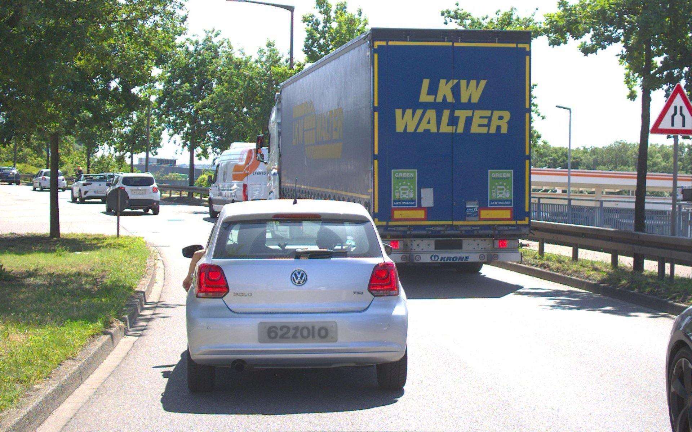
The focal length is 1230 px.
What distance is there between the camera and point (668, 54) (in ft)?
67.5

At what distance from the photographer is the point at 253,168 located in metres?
42.4

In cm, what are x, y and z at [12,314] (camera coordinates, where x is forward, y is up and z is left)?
(1321, -109, 354)

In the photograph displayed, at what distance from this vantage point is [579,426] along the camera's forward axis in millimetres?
8295

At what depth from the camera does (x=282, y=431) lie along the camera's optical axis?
825 cm

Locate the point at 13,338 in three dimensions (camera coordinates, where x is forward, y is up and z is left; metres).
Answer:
(11.00, -1.13, 2.94)

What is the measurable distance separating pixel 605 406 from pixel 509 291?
9889mm

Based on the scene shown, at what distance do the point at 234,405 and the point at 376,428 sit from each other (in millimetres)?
1285

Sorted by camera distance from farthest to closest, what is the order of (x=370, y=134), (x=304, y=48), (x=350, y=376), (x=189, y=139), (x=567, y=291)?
1. (x=189, y=139)
2. (x=304, y=48)
3. (x=370, y=134)
4. (x=567, y=291)
5. (x=350, y=376)

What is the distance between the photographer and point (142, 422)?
26.9 feet

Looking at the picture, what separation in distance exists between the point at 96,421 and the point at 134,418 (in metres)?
0.25

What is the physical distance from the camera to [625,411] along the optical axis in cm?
867

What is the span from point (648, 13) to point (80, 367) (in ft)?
41.7

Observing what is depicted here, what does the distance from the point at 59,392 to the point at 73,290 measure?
7147 millimetres

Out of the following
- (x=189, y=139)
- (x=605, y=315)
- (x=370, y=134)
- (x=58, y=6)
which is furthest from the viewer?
(x=189, y=139)

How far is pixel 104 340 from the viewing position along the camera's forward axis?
11449 mm

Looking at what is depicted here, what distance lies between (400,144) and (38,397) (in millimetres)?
11442

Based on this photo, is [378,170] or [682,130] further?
[378,170]

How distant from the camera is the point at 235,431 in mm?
7915

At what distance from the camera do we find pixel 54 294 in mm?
14899

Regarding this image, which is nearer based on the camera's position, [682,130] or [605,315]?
[605,315]

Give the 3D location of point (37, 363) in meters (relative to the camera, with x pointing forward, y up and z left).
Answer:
(9.69, -1.19, 2.40)

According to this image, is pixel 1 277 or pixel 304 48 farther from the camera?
pixel 304 48
